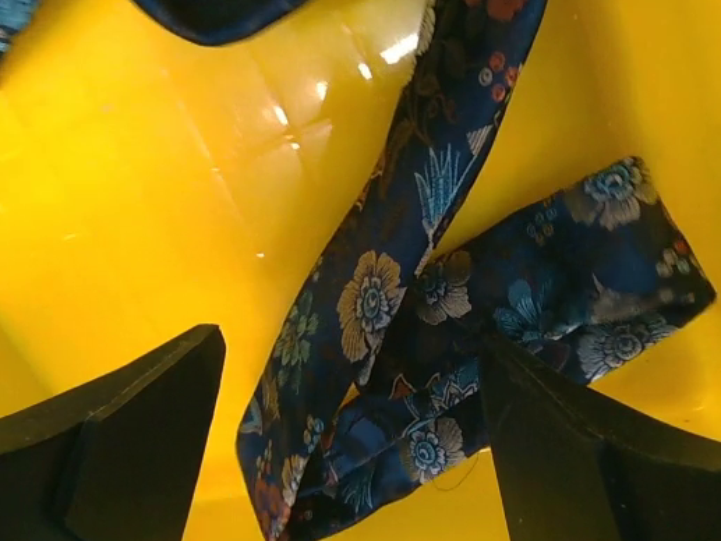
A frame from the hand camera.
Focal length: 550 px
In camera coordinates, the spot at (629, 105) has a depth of 11.9 cm.
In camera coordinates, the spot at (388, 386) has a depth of 15.8 cm.
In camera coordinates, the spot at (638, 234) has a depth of 11.8 cm.
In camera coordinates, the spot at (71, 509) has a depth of 7.7 cm.
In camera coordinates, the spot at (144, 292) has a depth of 18.7 cm.
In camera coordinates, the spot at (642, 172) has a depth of 11.7 cm.
